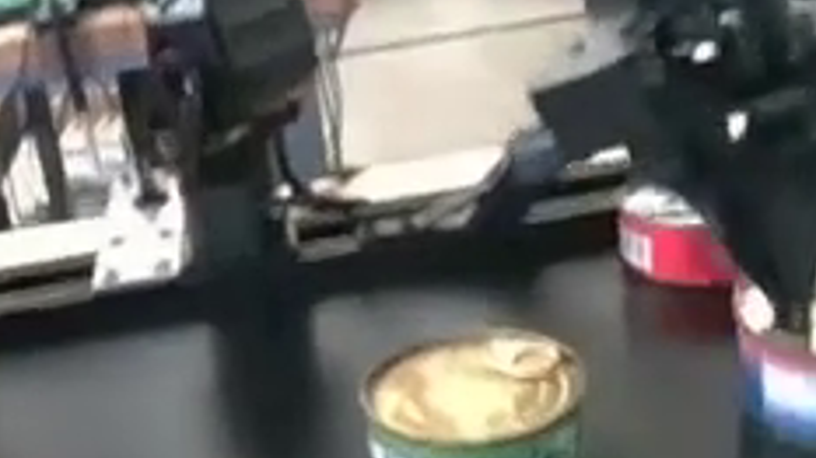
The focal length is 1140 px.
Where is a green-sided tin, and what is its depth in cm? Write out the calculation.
Pixel: (467, 400)
Edges: (369, 421), (579, 421)
Size in pixels = 579 - 369 = 210 px
True size ~ 7.6 cm
Distance = focal length * true size / size in pixels = 1140 * 7.6 / 210 = 41.3 cm
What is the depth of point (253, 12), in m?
0.556
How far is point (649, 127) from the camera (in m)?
0.388
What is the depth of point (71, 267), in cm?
66.4
